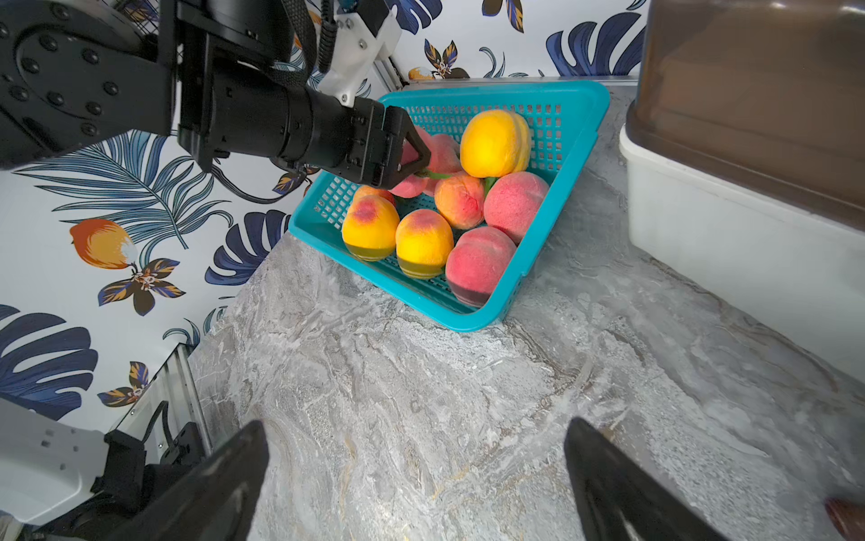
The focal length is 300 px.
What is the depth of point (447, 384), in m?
0.33
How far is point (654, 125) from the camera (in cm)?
19.2
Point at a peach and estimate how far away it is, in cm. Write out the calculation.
Location: (479, 260)
Opposite edges: (456, 298), (496, 229)
Apparent size = sqrt((496 - 456)**2 + (298 - 229)**2) = 80 px
Real size ~ 7.7 cm
Depth = focal length * real size / apparent size = 300 * 7.7 / 80 = 28.9 cm
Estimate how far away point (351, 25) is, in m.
0.27
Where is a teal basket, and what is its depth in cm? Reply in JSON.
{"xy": [563, 109], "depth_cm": 31.9}
